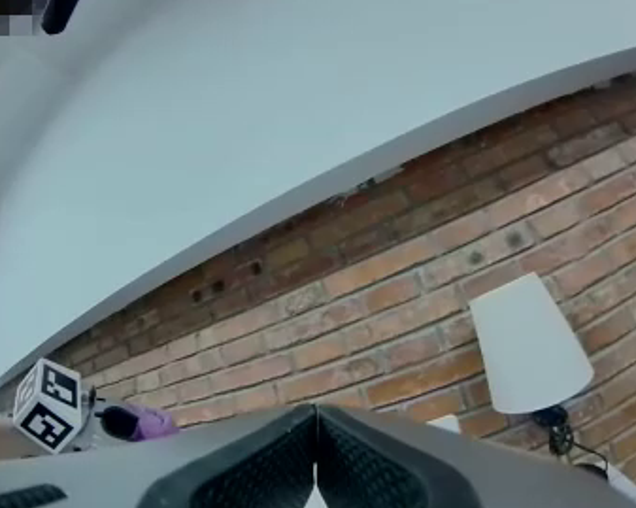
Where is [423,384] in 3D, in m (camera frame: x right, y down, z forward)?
(0.201, 0.245, 0.493)

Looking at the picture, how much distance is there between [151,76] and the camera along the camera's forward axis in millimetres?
850

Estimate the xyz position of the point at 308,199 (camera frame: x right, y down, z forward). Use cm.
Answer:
(-1.9, -11.2, 57.8)

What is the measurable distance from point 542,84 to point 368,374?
66.7cm

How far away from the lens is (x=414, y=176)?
23.28 inches

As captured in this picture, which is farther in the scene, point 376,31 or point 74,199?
point 74,199

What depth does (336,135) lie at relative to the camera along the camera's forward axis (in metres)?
0.52

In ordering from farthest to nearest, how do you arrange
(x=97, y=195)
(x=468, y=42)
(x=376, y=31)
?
(x=97, y=195), (x=376, y=31), (x=468, y=42)

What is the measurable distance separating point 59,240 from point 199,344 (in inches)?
28.85

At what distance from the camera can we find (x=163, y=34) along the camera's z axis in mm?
922

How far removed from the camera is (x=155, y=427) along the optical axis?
0.33 meters

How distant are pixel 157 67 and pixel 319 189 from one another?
2.816 feet

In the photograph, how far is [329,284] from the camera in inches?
23.81

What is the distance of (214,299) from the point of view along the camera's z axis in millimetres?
699

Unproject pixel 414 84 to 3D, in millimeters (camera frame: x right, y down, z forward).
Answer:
(183, -324, 487)

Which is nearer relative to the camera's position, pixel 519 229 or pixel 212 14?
pixel 519 229

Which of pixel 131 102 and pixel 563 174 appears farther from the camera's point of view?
pixel 131 102

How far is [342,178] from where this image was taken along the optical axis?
1.783 ft

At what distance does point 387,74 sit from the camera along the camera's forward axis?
0.51 m

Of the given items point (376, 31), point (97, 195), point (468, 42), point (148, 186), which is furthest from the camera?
point (97, 195)

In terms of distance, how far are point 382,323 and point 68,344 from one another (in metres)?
1.24

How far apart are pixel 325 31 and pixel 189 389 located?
3.194 feet

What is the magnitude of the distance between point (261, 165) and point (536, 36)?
638 millimetres
